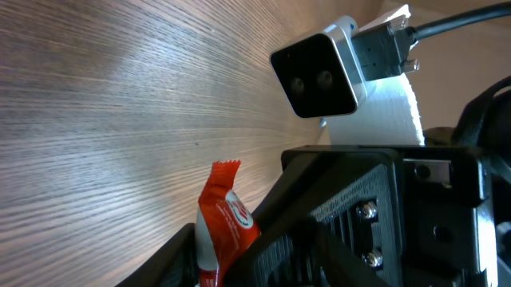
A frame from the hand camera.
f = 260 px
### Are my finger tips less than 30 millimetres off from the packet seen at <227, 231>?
yes

